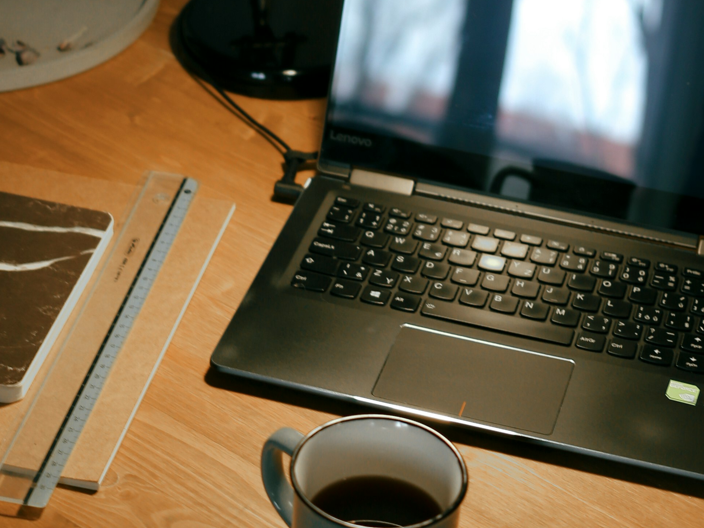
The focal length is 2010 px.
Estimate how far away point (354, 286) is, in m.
1.27
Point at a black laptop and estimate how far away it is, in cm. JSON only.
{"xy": [555, 169], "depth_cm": 135.6}
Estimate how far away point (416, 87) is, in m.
1.38
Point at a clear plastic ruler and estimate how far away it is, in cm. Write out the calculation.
Position in the image: (111, 346)
Edges: (16, 514), (195, 183)
Apparent size = √((195 - 16)² + (514 - 183)²) = 376 px
Physical size ≈ 23.1 cm
Depth = focal length · physical size / apparent size = 2010 · 23.1 / 376 = 123.5 cm
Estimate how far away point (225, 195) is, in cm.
138.1
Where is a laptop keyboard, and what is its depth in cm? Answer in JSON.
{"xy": [535, 285], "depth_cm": 127.8}
